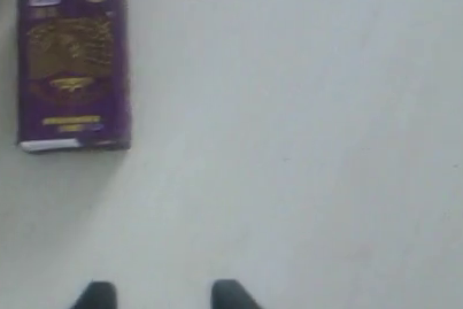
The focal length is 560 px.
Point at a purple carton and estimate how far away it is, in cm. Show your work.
Position in the image: (72, 23)
Endpoints: (20, 58), (128, 58)
Apparent size = 128 - 20 = 108 px
Actual size ≈ 4.9 cm
Depth = focal length · actual size / apparent size = 560 · 4.9 / 108 = 25.4 cm
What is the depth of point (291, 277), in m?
0.27
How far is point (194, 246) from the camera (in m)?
0.28
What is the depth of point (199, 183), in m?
0.28
